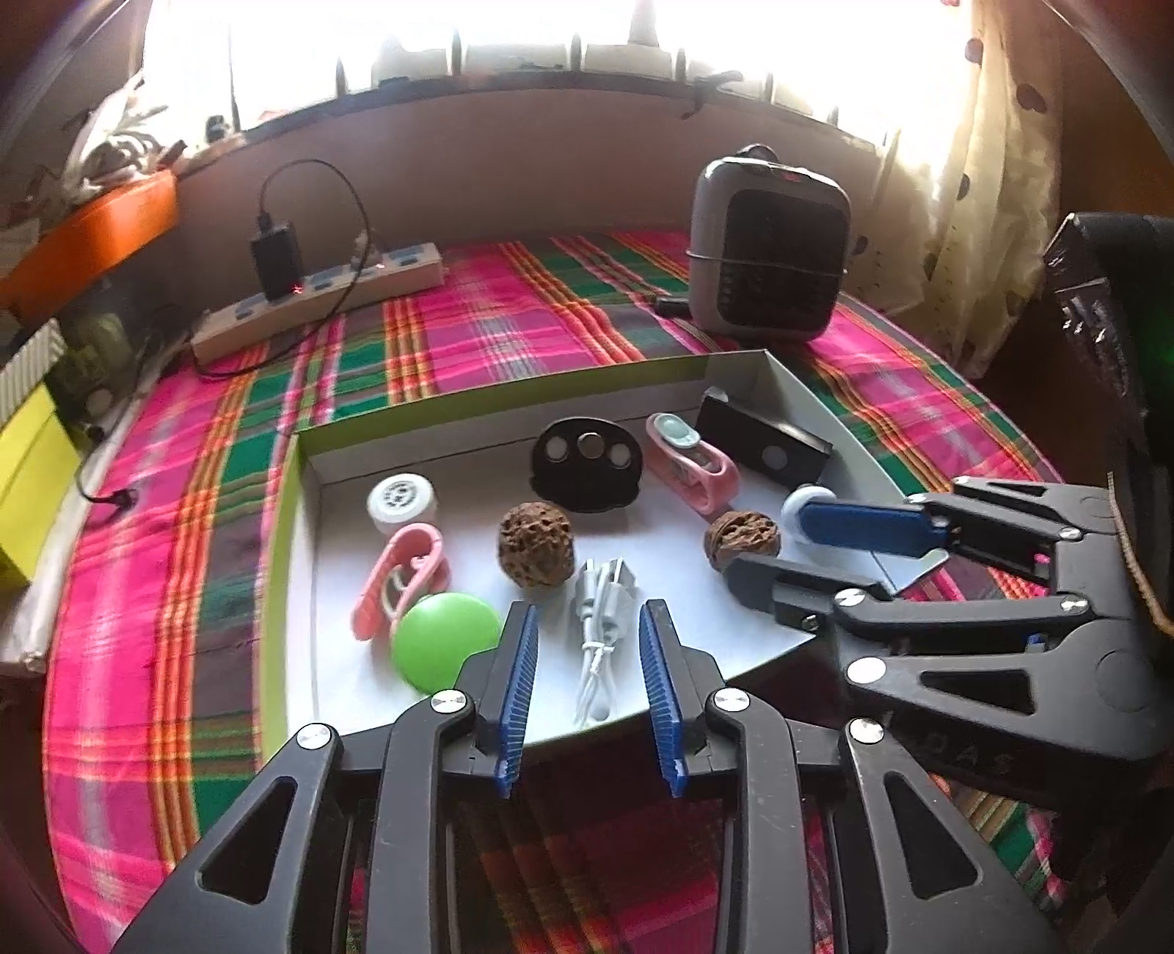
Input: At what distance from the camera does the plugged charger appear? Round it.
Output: 0.29 m
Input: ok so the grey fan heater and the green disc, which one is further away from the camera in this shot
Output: the grey fan heater
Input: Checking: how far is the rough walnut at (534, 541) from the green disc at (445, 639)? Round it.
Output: 0.04 m
